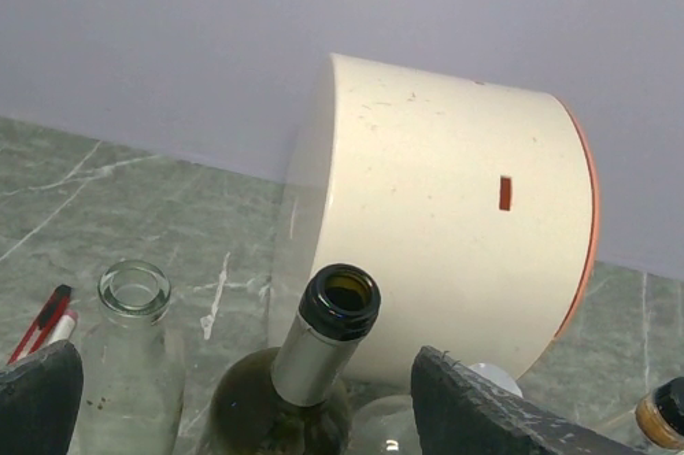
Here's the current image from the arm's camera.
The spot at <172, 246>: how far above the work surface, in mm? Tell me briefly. Measured up from the work surface, the spot at <172, 246> is at 0 millimeters.
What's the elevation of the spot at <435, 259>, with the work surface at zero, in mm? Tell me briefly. Measured up from the work surface, the spot at <435, 259> is at 209 millimeters.
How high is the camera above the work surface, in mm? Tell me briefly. The camera is 459 millimeters above the work surface.
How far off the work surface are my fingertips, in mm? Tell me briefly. The fingertips are 330 millimeters off the work surface.
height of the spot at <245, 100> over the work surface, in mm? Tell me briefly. The spot at <245, 100> is 86 millimeters above the work surface.
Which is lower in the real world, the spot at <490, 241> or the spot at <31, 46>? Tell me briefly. The one that's lower is the spot at <31, 46>.
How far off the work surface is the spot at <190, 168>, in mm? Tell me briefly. Measured up from the work surface, the spot at <190, 168> is at 0 millimeters.
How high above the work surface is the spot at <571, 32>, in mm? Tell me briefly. The spot at <571, 32> is 234 millimeters above the work surface.
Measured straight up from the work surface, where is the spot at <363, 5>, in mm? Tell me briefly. The spot at <363, 5> is 208 millimeters above the work surface.
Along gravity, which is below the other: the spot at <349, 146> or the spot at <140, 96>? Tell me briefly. The one that's lower is the spot at <140, 96>.
